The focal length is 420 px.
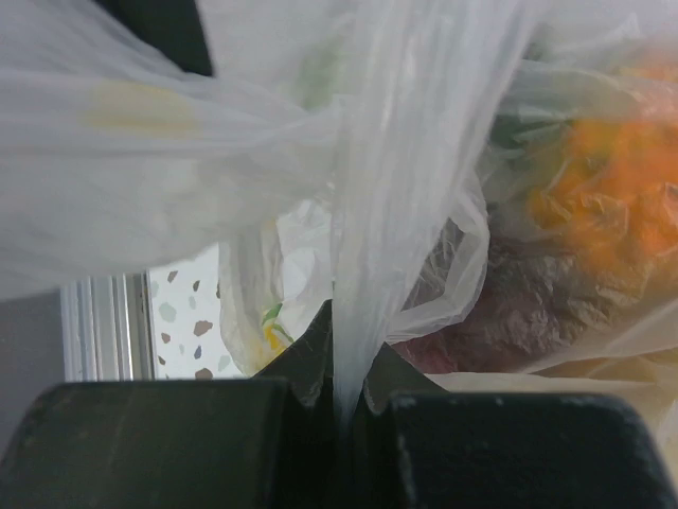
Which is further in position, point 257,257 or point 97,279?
point 97,279

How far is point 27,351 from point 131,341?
15.1cm

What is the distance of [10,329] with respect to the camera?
0.445 m

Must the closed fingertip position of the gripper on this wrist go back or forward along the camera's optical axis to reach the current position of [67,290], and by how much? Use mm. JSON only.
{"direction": "forward", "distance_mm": 259}

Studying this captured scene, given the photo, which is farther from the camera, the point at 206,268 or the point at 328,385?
the point at 206,268

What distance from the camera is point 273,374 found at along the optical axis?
0.273 ft

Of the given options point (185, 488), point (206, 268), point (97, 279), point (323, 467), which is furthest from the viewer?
point (97, 279)

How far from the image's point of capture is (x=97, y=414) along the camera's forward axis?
3.2 cm

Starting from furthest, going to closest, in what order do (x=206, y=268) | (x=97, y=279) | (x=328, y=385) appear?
(x=97, y=279)
(x=206, y=268)
(x=328, y=385)

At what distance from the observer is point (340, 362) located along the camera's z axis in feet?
0.297

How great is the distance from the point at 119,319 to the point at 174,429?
0.407 metres

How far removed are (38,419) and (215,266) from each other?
1.063 feet

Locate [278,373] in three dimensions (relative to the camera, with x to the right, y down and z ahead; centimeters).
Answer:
(-1.4, 2.3, 8.4)

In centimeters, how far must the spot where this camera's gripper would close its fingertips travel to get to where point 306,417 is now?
10.6

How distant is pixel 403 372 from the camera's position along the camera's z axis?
0.085 metres

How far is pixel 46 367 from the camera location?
420 millimetres

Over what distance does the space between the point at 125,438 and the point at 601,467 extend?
0.035 m

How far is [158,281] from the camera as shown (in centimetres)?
36.9

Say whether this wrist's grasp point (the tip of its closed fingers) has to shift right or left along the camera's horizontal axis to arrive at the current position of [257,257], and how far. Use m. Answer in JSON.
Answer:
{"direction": "left", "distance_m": 0.032}

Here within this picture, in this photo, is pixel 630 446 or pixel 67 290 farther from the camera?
pixel 67 290

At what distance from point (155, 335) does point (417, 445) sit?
38.5 cm

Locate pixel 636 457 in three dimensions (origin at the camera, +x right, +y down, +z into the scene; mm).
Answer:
(21, 14, 30)

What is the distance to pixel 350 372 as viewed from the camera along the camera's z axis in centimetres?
8.7

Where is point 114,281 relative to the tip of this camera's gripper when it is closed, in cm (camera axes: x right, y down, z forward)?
(-21.6, 0.1, 23.8)

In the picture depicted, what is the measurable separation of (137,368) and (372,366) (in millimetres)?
355

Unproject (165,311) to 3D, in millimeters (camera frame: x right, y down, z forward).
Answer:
(-159, 44, 364)

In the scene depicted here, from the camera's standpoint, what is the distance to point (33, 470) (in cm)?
3.0
